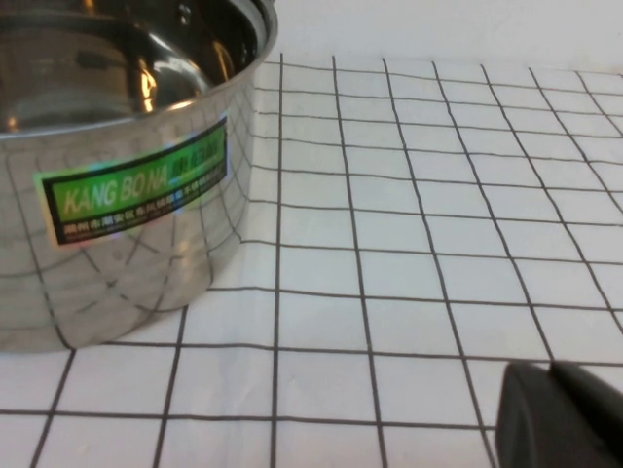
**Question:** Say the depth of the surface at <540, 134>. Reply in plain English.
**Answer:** Approximately 50.1 centimetres.

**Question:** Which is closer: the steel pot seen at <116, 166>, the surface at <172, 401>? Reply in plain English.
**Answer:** It's the steel pot seen at <116, 166>.

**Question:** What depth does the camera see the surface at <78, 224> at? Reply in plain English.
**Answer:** Approximately 22.7 centimetres.

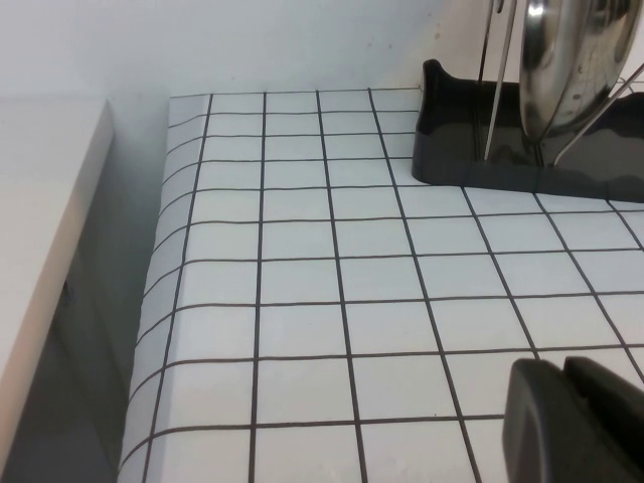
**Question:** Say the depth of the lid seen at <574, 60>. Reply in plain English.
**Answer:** Approximately 36.6 centimetres.

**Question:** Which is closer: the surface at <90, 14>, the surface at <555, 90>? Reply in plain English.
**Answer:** It's the surface at <555, 90>.

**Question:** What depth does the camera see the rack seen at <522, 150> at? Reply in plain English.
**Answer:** Approximately 48.6 centimetres.

